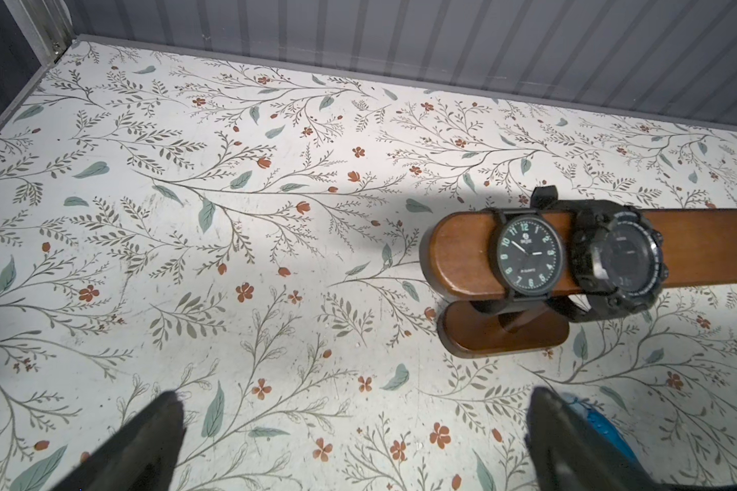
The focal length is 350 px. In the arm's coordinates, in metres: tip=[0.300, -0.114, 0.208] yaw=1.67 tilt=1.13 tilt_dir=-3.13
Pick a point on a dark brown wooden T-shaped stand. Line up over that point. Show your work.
Dark brown wooden T-shaped stand: pixel (710, 246)
Where the gripper would land: (303, 461)
Error right in the image ≈ 0.239 m
Error up in the image ≈ 0.097 m
Image right, in the arm's axes = (cos(yaw), sin(yaw)) = (cos(1.67), sin(1.67)) = (-0.099, 0.995)
Image up, in the arm's axes = (-sin(yaw), cos(yaw)) = (-0.995, -0.099)
Move = error right × image right + error up × image up = 0.239 × (-0.099, 0.995) + 0.097 × (-0.995, -0.099) = (-0.120, 0.228) m
Goal = tip + move = (0.300, -0.114) + (-0.120, 0.228) = (0.180, 0.114) m
Length of the move = √((-0.120)² + 0.228²) = 0.258 m
Lined up to begin with (within 0.02 m)? 0.258 ≥ 0.02, so no
